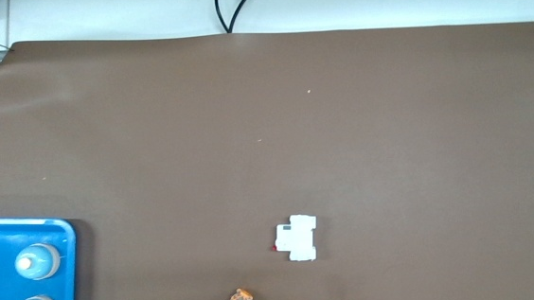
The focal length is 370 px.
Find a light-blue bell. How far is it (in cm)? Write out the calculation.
Position in the image: (36, 263)
Opposite edges: (37, 243), (37, 279)
Apparent size = 279 - 243 = 36 px
Actual size: about 6.3 cm
Depth = focal length * actual size / apparent size = 370 * 6.3 / 36 = 64.8 cm
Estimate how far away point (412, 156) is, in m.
0.67
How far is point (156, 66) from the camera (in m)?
0.68
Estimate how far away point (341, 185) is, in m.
0.66
